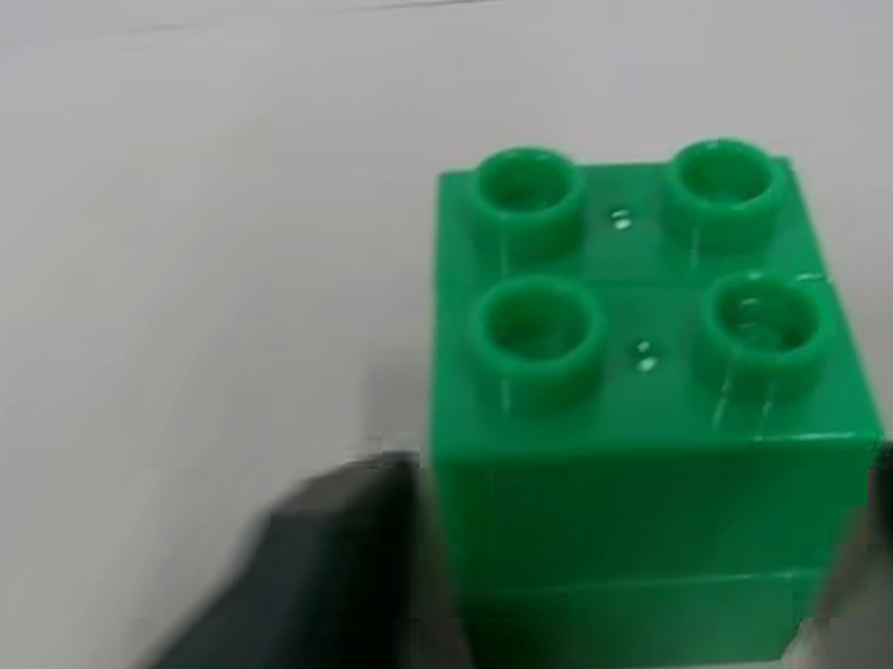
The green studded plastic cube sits 7.3 cm from the camera.
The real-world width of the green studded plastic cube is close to 3.6 cm.
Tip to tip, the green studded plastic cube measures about 5.2 cm.
